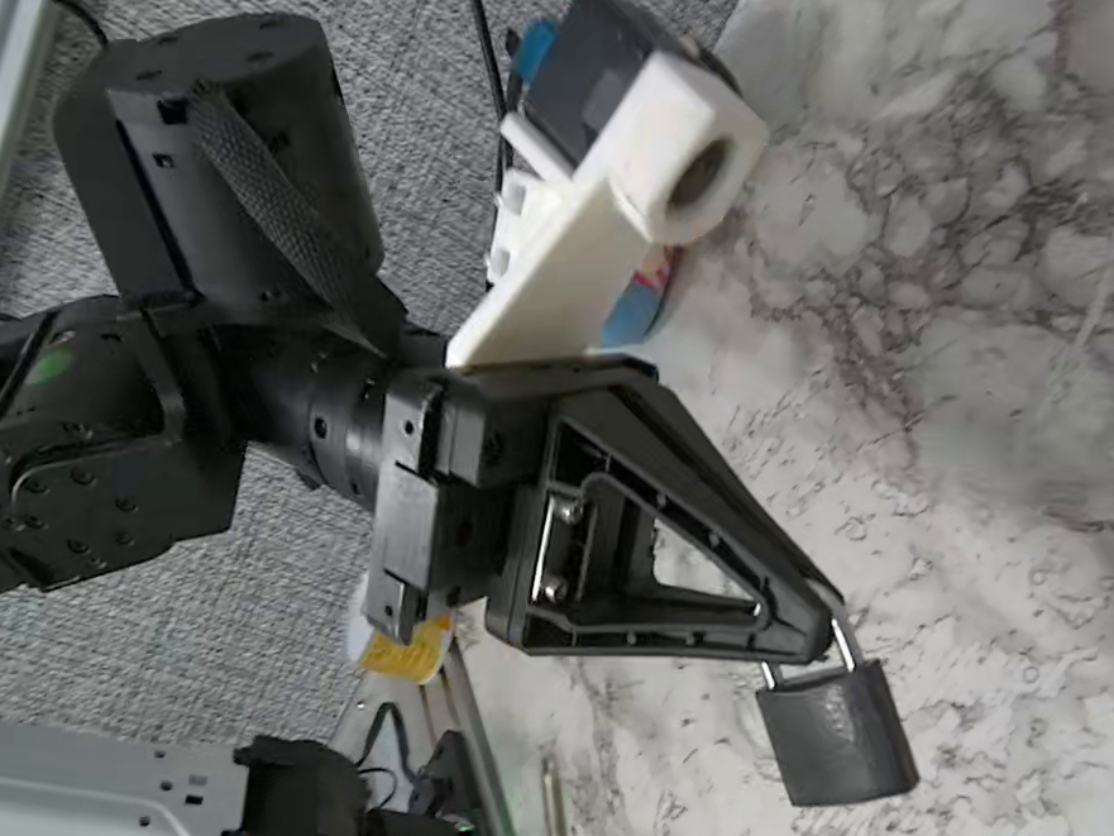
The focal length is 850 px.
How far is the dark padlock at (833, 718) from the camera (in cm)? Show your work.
Real span ≈ 3.1 cm
Edges: (770, 741), (892, 698)
Span in pixels = √((892 - 770)² + (741 - 698)²) = 129 px
Depth = focal length × real span / span in pixels = 850 × 3.1 / 129 = 20.4 cm
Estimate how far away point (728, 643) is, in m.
0.207
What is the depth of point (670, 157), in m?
0.181
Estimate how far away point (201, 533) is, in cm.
26.9
